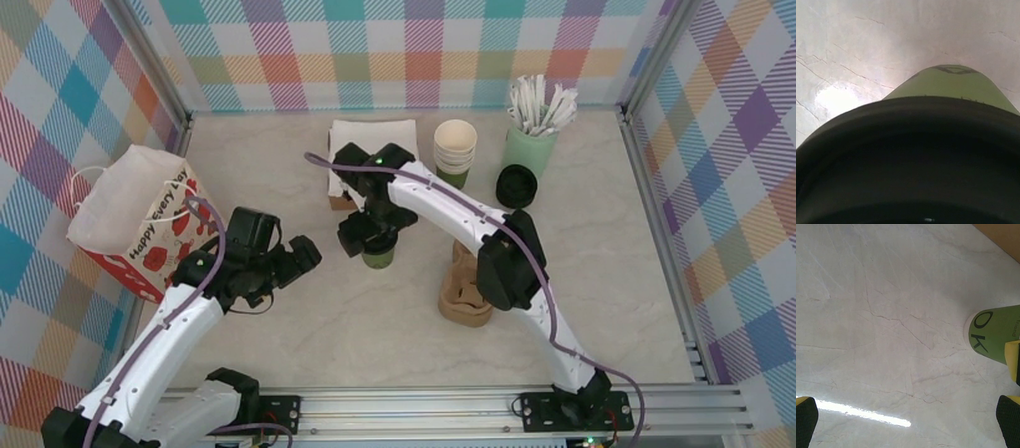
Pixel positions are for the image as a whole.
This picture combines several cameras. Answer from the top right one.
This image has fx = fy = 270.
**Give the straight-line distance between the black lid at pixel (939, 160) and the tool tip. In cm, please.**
4.6 cm

